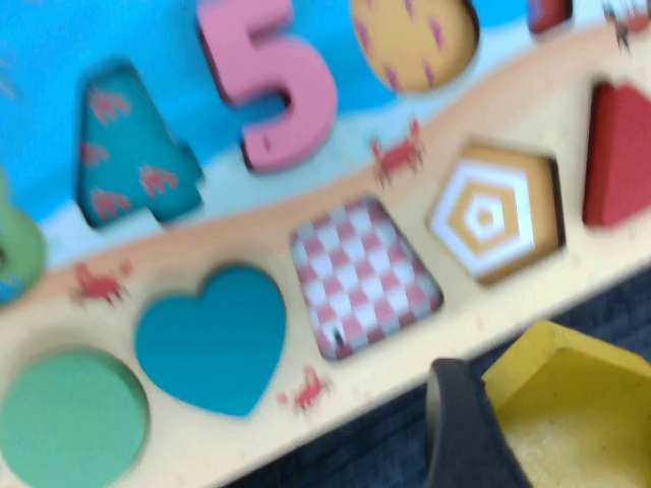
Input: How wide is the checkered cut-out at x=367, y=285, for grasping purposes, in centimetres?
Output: It measures about 3.3 centimetres.
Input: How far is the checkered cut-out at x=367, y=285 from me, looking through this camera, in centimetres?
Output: Looks like 17.4 centimetres.
